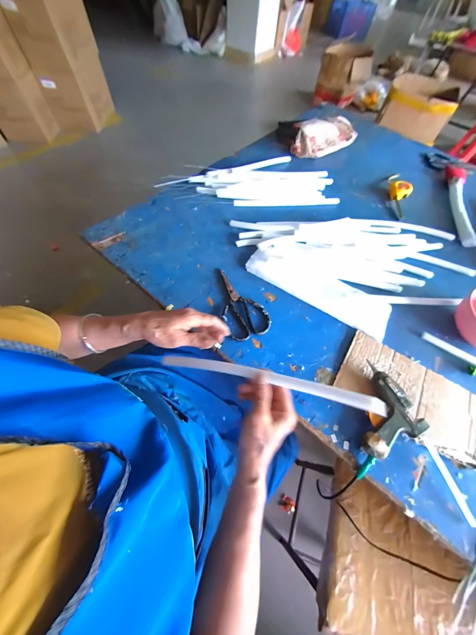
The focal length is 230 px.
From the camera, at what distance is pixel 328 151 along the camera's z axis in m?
0.796

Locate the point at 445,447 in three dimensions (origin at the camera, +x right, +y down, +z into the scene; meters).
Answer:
(0.351, 0.219, 0.391)

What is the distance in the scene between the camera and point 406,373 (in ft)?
1.473

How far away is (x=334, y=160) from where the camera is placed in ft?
2.554

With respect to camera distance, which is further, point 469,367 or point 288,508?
point 288,508

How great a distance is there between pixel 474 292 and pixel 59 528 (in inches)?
28.72

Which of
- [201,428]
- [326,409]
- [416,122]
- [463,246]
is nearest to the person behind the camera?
[326,409]

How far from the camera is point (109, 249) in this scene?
1.801 ft

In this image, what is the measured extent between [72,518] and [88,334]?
0.763 feet

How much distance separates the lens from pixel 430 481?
370mm

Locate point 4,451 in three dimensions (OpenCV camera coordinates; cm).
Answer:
(-16.4, 9.4, 16.3)

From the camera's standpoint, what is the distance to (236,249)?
1.914ft

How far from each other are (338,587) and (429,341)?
1.701ft

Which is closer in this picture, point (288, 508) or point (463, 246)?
point (463, 246)

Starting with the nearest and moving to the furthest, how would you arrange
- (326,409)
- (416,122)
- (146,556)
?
(146,556), (326,409), (416,122)

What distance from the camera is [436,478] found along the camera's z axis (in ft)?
1.222

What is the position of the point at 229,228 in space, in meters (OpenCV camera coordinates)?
(-0.025, -0.244, 0.620)

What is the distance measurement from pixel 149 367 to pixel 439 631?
74.0 cm

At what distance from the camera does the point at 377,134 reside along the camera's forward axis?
90.3cm

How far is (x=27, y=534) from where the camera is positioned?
14.4 centimetres

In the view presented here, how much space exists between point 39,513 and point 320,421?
0.374m

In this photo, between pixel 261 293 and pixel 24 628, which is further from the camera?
pixel 261 293

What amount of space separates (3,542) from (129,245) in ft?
1.764
